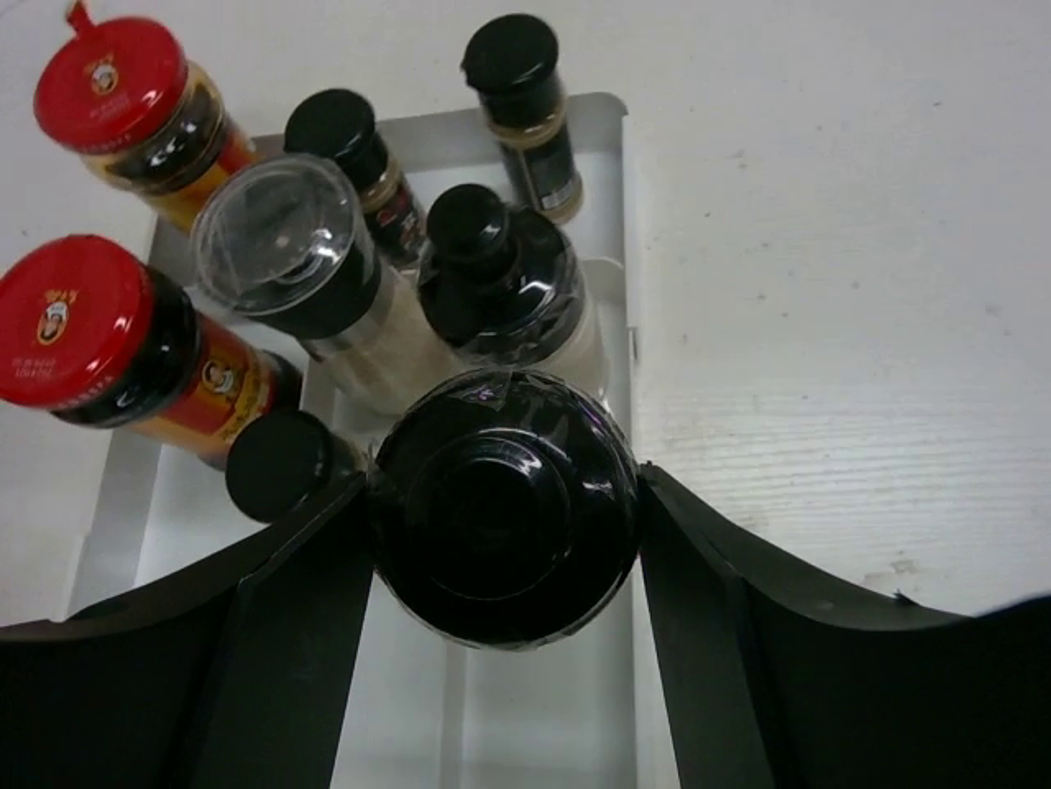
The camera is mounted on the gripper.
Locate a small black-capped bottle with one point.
(x=289, y=467)

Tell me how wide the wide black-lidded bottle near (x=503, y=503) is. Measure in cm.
5.2 cm.

